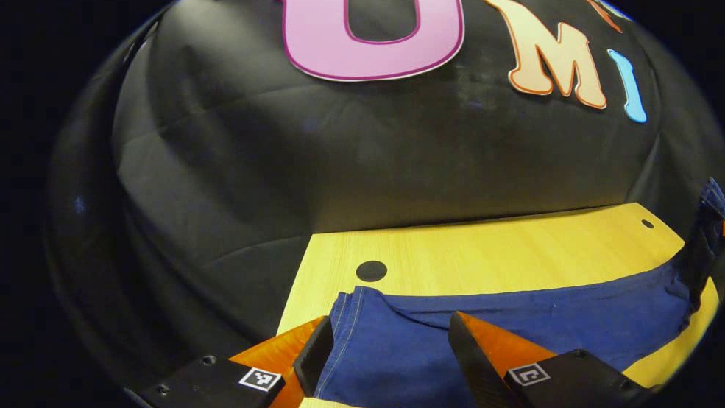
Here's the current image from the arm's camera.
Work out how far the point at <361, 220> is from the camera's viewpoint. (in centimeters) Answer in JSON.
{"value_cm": 46.6}
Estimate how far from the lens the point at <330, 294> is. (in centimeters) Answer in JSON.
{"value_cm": 34.8}
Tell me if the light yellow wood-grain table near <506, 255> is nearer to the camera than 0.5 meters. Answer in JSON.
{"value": true}
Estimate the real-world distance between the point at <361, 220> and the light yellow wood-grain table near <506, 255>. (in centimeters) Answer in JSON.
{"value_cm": 29.4}
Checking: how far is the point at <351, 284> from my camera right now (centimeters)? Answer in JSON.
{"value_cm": 36.3}
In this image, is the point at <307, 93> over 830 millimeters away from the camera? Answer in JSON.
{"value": false}
